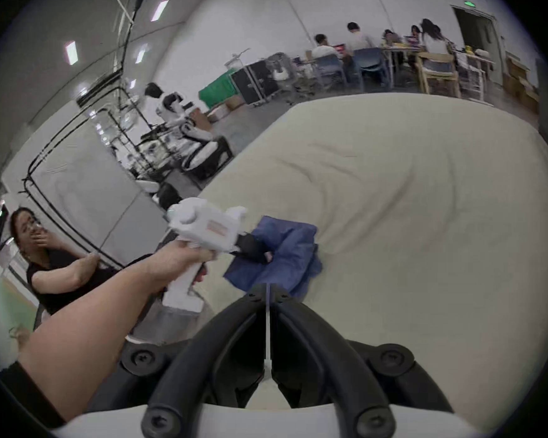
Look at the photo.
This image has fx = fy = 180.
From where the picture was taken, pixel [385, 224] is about 361 millimetres away.
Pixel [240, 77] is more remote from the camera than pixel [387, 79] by 2017 millimetres.
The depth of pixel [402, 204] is 368 millimetres.
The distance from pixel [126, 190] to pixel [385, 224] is 1950 millimetres.
